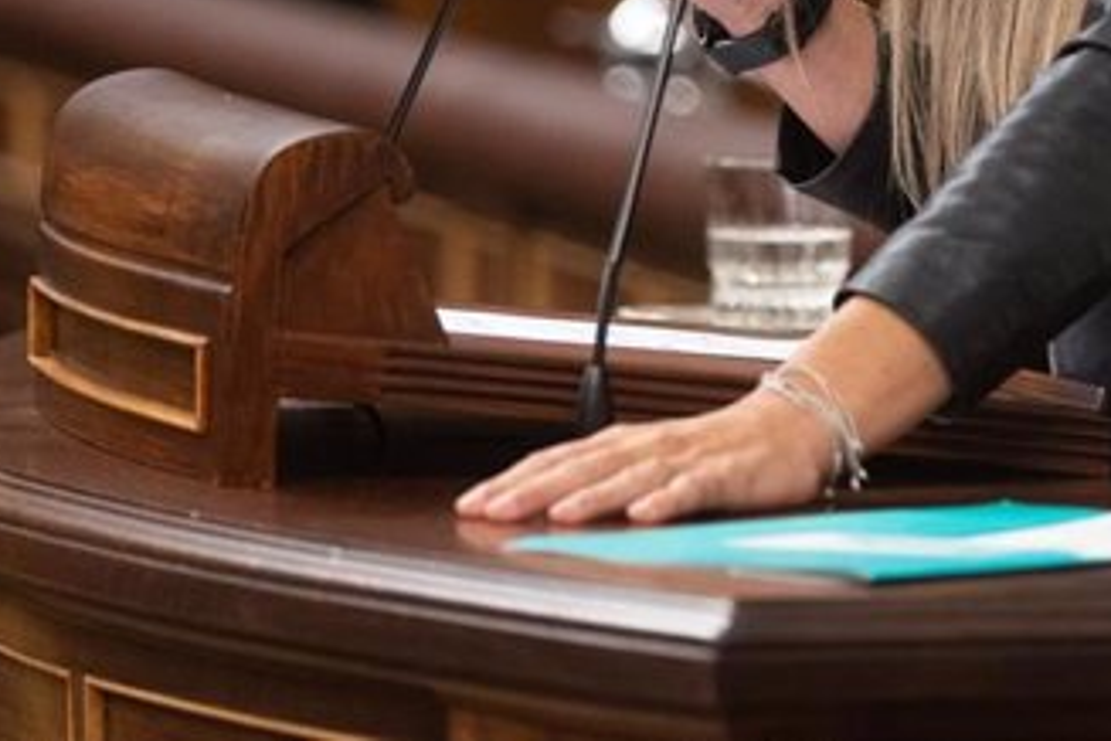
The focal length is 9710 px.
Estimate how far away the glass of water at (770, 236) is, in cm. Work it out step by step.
Opposite edges: (769, 164), (769, 332)
True size ≈ 9.8 cm
Size in pixels = 332 - 164 = 168 px
Depth = focal length * true size / size in pixels = 9710 * 9.8 / 168 = 566.4 cm
